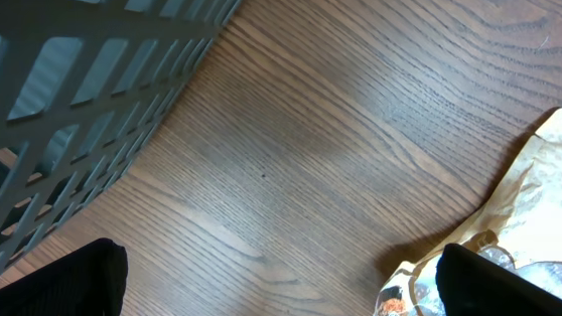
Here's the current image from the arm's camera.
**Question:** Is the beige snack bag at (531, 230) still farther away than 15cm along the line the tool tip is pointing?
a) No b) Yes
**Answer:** a)

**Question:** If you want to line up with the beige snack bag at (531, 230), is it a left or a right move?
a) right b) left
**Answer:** a)

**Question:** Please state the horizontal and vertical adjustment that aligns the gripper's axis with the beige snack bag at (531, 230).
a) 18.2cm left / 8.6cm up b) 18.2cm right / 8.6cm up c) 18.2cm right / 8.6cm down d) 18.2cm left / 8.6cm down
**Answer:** c)

